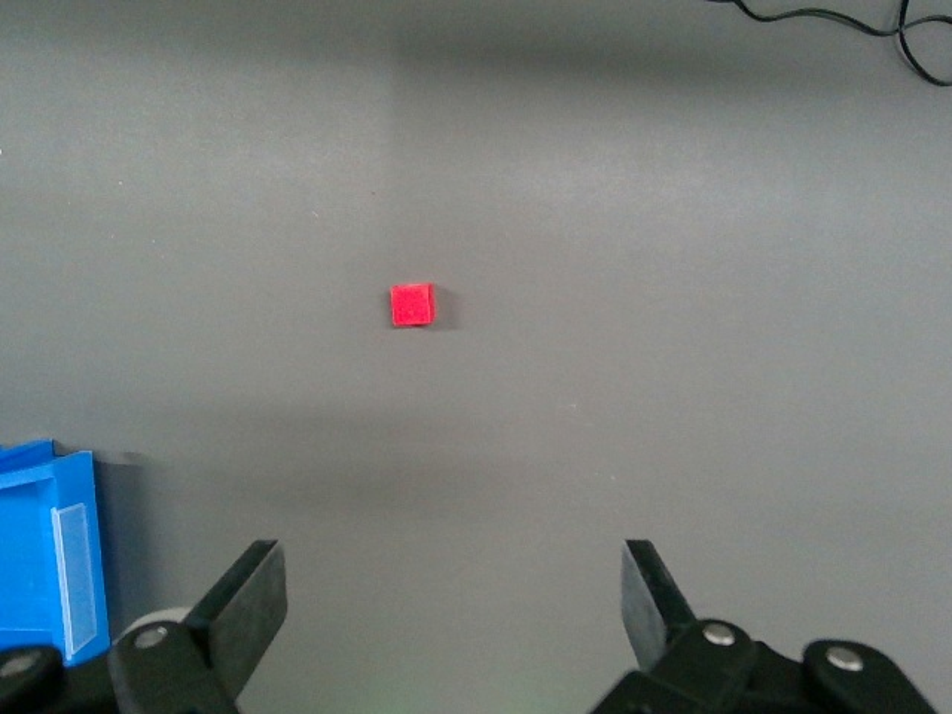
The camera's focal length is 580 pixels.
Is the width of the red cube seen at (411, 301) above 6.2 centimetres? No.
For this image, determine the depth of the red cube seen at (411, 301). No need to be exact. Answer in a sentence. From the lens, the red cube seen at (411, 301) is about 54 centimetres away.
